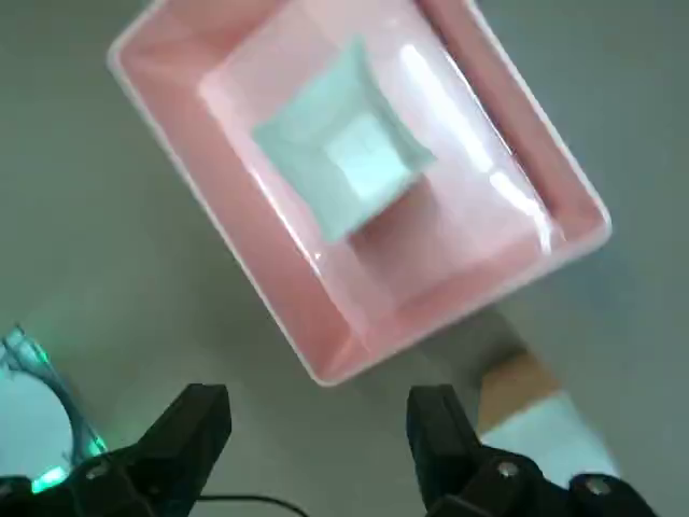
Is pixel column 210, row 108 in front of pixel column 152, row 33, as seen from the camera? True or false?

false

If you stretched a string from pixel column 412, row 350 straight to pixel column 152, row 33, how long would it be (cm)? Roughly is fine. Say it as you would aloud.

thirty-six centimetres

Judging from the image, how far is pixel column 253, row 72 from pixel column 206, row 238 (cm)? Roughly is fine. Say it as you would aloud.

eighteen centimetres

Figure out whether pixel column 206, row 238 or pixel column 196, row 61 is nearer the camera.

pixel column 196, row 61

